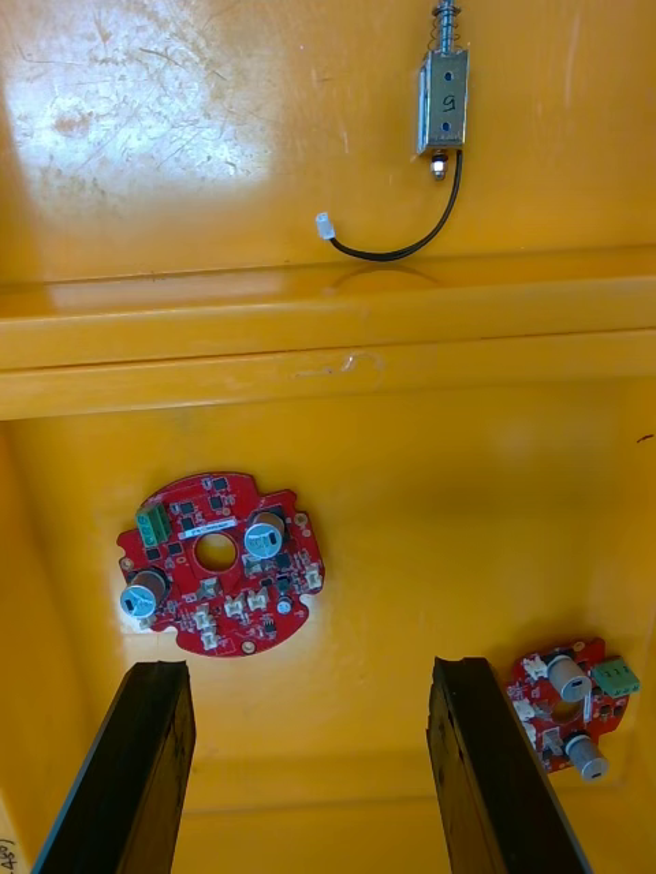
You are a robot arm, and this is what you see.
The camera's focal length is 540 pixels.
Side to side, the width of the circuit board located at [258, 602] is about 3.7 inches.
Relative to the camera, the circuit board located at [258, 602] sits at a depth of 9.7 inches.
